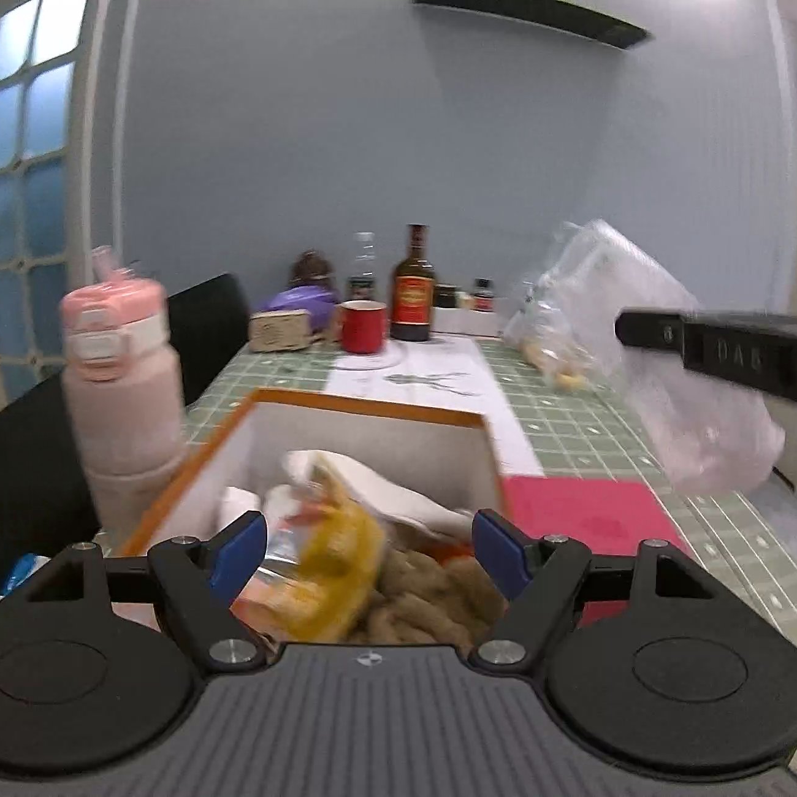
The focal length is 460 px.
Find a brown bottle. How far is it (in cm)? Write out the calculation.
Position in the image: (412, 286)
Edge pixels: (408, 340), (418, 225)
Span in the image = sqrt((418 - 408)**2 + (340 - 225)**2) = 115 px
Physical span ~ 24.1 cm
Distance = focal length * physical span / span in the image = 460 * 24.1 / 115 = 96.4 cm
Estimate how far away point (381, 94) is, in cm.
88.7
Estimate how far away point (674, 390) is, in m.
0.175
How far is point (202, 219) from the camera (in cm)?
101.4
